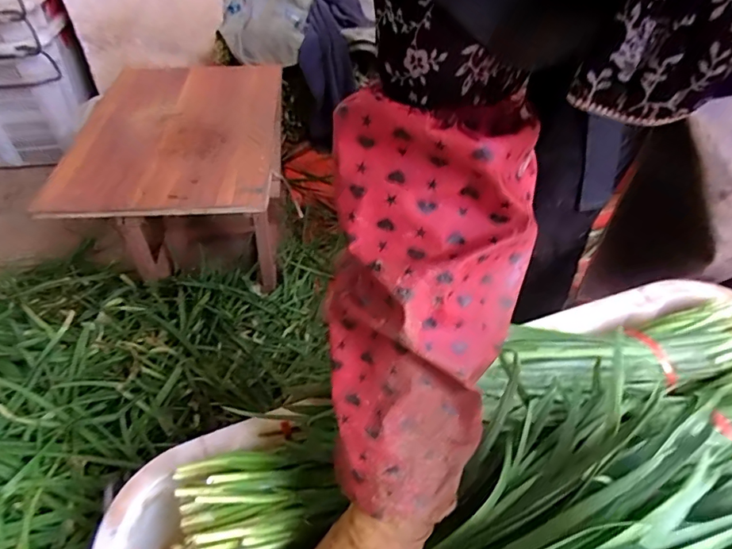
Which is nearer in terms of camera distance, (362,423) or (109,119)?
(362,423)

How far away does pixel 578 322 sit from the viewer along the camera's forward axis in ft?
1.721

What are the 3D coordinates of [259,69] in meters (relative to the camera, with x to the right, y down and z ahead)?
(-0.242, -0.460, 1.074)

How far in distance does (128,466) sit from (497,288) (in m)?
0.474

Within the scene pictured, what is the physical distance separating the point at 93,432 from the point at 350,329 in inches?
16.42

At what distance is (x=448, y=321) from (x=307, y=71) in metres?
1.002

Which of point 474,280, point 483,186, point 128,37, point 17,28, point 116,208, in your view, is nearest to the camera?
point 483,186

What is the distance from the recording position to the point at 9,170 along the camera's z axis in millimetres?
1208

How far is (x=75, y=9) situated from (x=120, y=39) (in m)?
0.111

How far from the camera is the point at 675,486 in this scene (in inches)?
13.01

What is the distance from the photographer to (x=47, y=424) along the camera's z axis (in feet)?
1.756

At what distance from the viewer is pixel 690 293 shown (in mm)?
538

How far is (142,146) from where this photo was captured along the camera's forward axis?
0.859 metres

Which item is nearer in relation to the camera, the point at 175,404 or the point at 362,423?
the point at 362,423

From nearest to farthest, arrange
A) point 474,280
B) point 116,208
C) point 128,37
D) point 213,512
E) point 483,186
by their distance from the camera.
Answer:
point 483,186
point 474,280
point 213,512
point 116,208
point 128,37

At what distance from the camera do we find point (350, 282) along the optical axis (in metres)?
0.322

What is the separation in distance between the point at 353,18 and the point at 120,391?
0.988 metres

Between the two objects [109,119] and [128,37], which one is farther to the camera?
[128,37]

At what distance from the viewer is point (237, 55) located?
3.624 feet

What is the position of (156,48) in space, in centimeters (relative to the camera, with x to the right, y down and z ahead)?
(-54.0, -57.9, 120.9)

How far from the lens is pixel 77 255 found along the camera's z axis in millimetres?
1025

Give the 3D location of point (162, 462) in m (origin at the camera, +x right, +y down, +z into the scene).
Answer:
(-0.178, 0.165, 0.406)

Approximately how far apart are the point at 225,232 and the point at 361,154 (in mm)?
839
